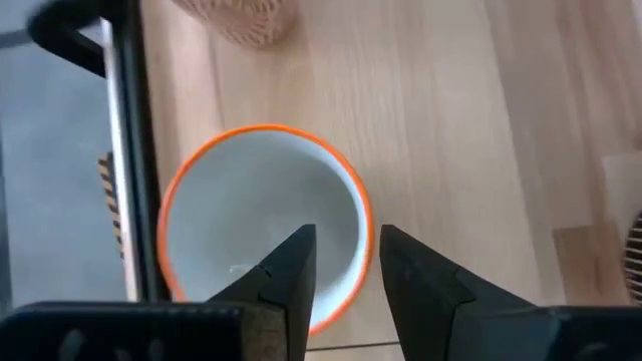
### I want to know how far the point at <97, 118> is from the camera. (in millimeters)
1311

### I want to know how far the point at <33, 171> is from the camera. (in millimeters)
1352

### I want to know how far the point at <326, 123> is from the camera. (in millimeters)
234

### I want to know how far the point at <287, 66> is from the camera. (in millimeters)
242

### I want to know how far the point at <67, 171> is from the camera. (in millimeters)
1322

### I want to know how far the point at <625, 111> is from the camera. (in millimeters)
243

